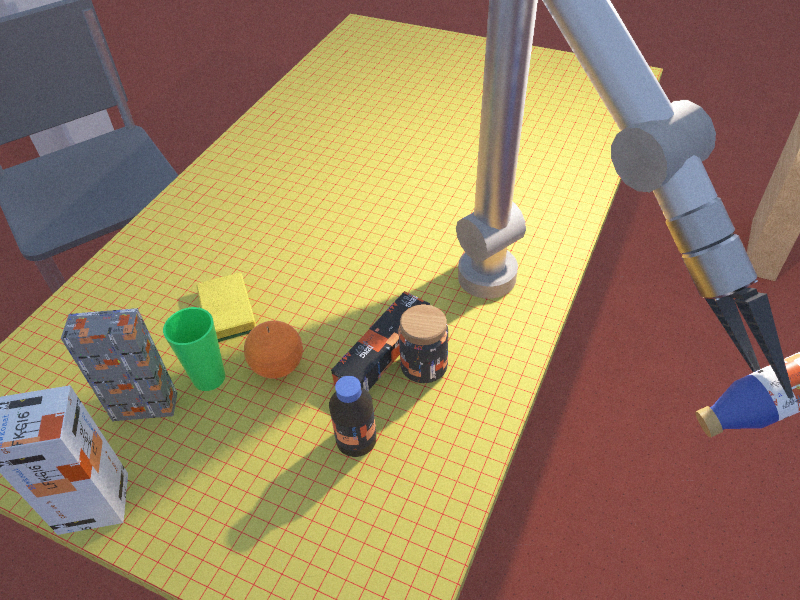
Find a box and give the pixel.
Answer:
(120,363)

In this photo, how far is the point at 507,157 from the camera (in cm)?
90.2

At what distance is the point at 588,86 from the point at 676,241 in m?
0.86

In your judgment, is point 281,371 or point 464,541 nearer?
point 464,541

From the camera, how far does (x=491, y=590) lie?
5.191 ft

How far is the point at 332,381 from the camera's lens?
3.226ft

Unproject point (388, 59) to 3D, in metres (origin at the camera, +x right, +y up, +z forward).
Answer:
(-0.026, 0.546, 1.587)

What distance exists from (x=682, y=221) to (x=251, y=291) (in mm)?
662

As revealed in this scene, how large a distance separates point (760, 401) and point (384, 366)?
47.3cm

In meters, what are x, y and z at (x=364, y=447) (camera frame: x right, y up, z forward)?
(-0.045, -0.188, 0.889)

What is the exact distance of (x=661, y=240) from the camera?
2335mm

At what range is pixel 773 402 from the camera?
705mm

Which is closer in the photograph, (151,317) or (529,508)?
(151,317)

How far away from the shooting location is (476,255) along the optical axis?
1.02m

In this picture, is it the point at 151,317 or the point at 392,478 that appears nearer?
the point at 392,478

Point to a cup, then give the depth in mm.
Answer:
(198, 352), 908 mm

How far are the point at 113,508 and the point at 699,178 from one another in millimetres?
746

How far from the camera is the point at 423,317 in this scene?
3.037 feet

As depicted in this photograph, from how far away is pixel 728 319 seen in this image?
0.76 meters
